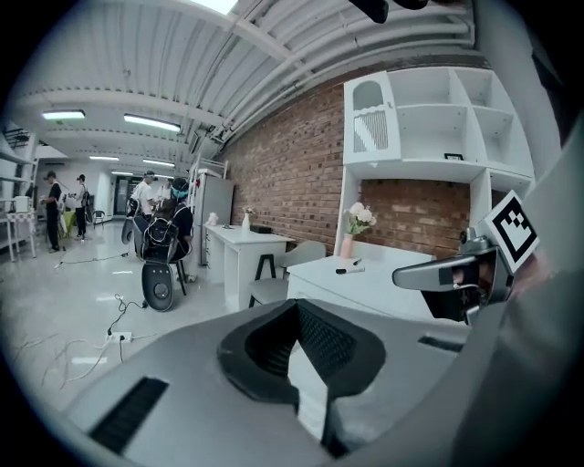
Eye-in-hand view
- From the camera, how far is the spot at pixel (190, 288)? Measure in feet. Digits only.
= 4.4
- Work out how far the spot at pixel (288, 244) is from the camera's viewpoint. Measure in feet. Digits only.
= 4.5
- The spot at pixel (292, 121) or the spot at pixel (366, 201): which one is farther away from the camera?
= spot at pixel (292, 121)
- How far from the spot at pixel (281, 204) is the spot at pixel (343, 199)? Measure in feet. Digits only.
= 2.9
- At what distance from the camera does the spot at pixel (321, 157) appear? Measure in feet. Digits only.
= 3.8
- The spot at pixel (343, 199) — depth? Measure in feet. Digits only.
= 2.3
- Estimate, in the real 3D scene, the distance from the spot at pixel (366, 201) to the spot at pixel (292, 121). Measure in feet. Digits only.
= 4.4
